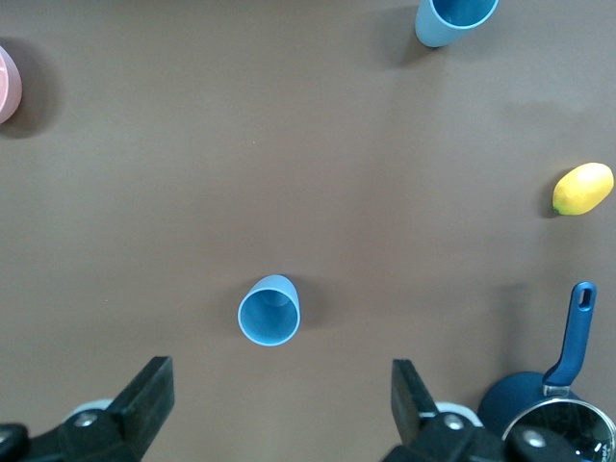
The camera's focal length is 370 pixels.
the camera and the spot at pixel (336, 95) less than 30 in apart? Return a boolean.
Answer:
true
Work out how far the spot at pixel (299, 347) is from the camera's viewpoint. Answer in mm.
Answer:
Close to 585 mm.
